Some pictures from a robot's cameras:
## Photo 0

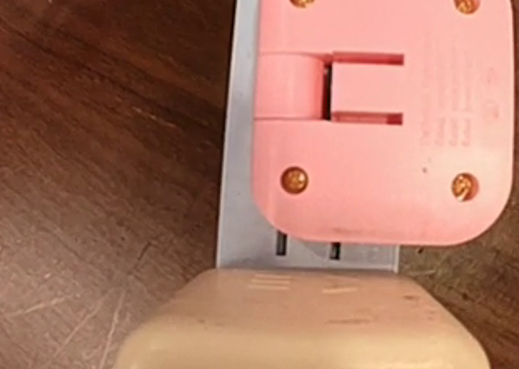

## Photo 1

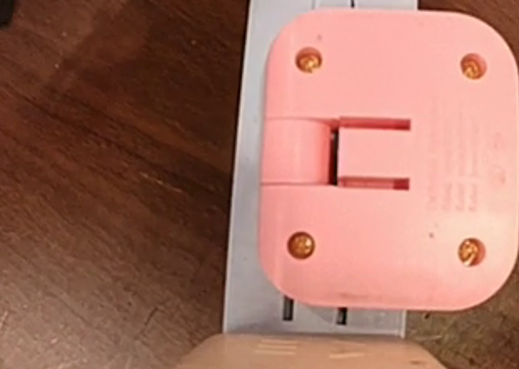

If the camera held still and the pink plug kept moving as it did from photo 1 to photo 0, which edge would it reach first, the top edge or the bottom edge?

the top edge

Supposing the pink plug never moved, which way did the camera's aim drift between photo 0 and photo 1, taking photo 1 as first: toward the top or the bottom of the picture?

the bottom

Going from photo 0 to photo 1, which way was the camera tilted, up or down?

up

